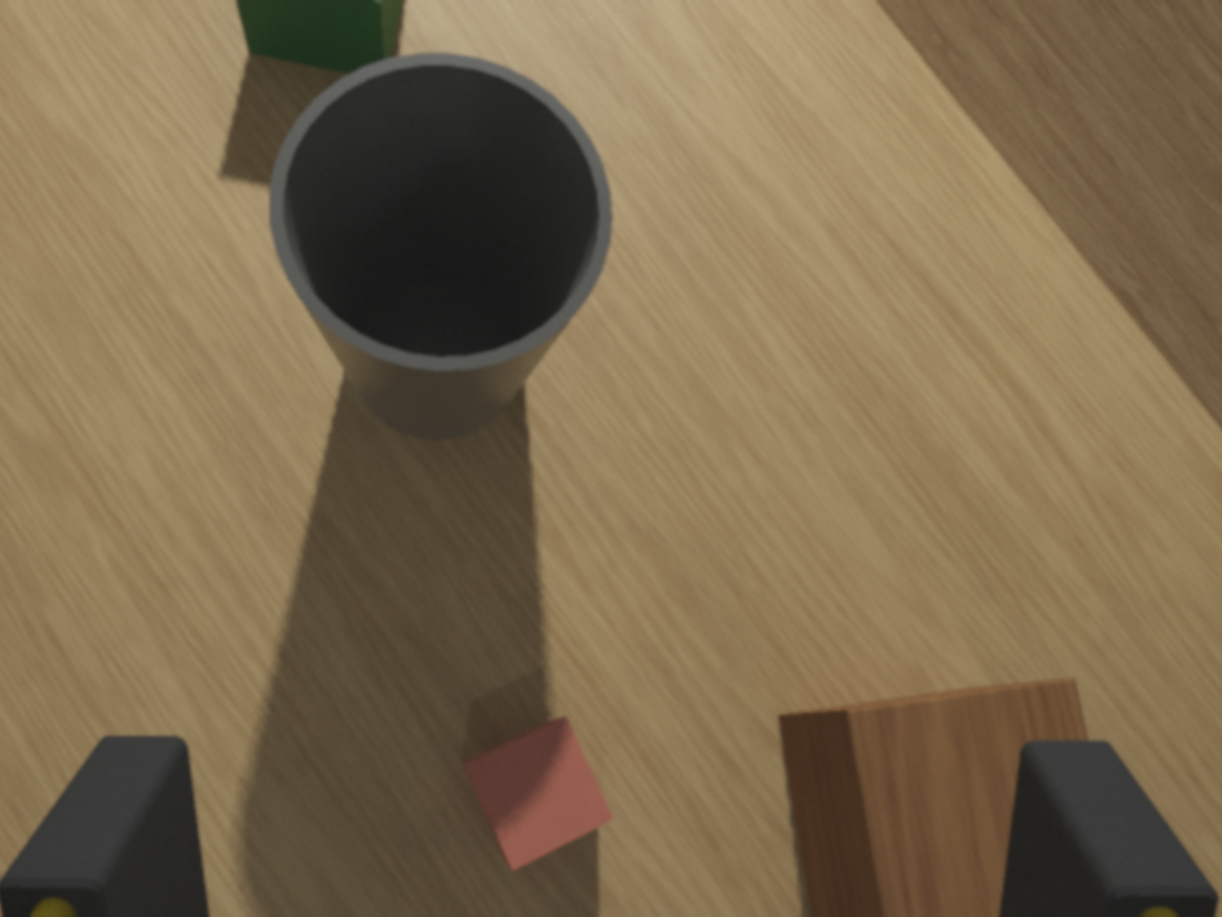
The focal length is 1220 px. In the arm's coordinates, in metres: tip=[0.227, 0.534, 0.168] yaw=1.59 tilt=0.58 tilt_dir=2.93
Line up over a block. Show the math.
Block: at (537, 791)
Where the gripper would land: (486, 775)
Error right in the image ≈ 0.014 m
Error up in the image ≈ -0.003 m
Image right, in the arm's axes = (cos(yaw), sin(yaw)) = (cos(1.59), sin(1.59)) = (-0.019, 1.000)
Image up, in the arm's axes = (-sin(yaw), cos(yaw)) = (-1.000, -0.019)
Move = error right · image right + error up · image up = 0.014 · (-0.019, 1.000) + (-0.003) · (-1.000, -0.019) = (0.003, 0.014) m
Target = tip + move = (0.227, 0.534) + (0.003, 0.014) = (0.230, 0.548) m
Length of the move = √(0.003² + 0.014²) = 0.014 m
Lined up before the move (within 0.02 m)? 0.014 < 0.02, so yes
